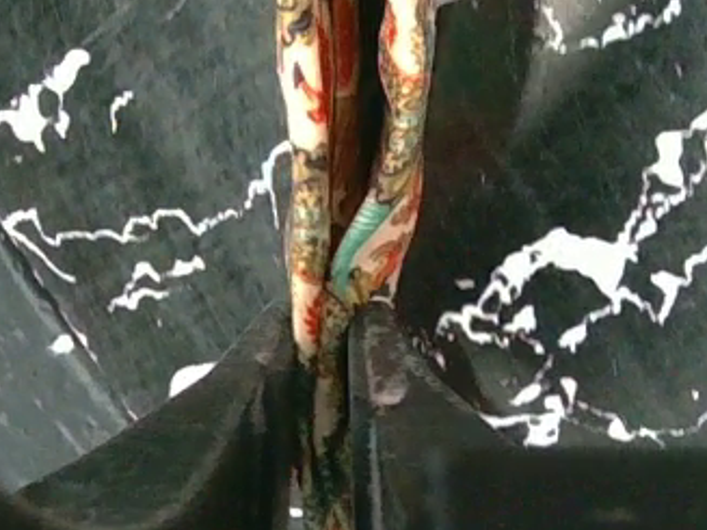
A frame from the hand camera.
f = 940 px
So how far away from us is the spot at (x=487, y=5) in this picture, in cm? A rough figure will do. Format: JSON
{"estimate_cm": 14}
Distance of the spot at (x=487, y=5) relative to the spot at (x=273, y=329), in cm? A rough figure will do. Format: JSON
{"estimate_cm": 6}
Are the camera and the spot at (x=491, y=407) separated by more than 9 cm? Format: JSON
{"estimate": true}
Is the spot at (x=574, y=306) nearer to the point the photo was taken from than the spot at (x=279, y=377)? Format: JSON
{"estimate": false}
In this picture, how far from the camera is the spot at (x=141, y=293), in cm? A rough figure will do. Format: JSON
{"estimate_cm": 19}
